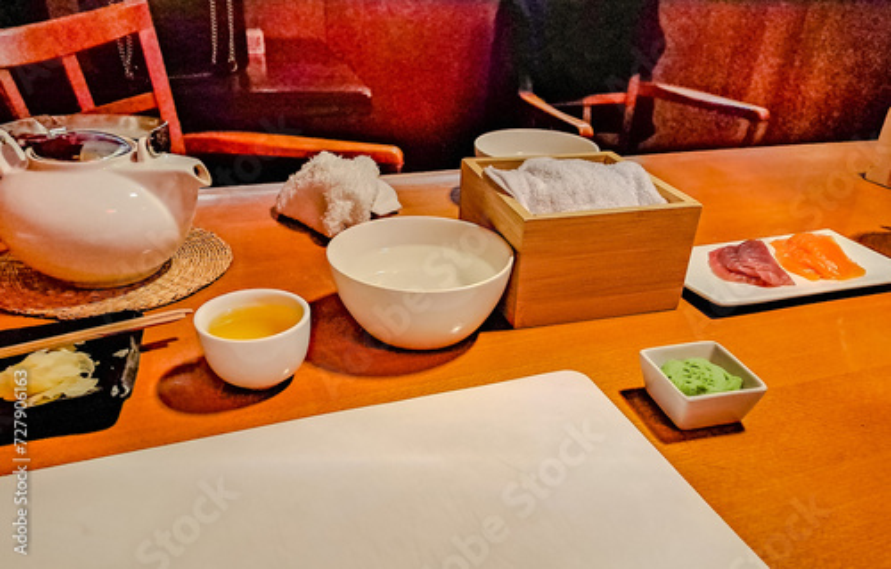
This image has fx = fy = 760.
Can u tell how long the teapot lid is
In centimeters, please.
7.8
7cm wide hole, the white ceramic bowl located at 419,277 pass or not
no
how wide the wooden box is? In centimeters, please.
16.0
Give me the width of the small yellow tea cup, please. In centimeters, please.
6.6
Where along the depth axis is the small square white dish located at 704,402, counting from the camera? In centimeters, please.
43.4
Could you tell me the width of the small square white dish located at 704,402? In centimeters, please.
6.9
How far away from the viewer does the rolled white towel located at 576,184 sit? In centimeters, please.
54.0
